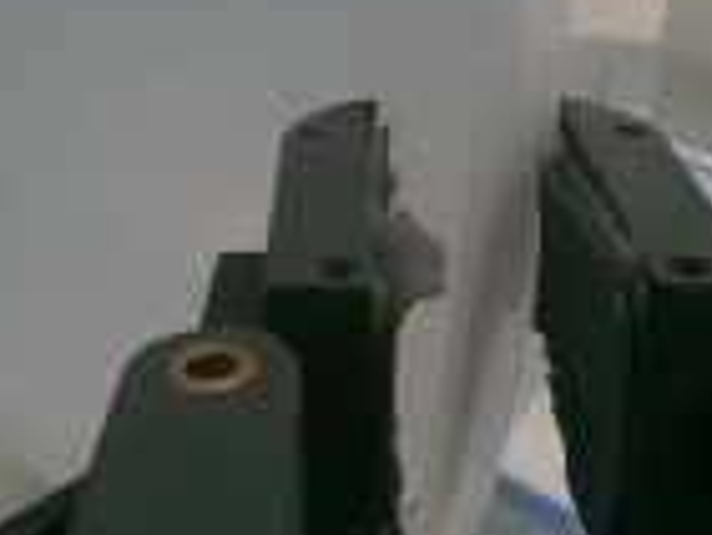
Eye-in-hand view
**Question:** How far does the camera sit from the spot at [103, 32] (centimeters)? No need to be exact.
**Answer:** It's about 13 cm away.

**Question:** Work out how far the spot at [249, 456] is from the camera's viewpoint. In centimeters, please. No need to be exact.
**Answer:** 6 cm or so.

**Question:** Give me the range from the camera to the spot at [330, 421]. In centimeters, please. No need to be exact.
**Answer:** About 8 cm.

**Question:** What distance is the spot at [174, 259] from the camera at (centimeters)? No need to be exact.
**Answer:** It's about 14 cm away.

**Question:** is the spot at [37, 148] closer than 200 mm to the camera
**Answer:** Yes.

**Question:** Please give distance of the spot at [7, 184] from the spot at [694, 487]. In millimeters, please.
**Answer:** 111 mm

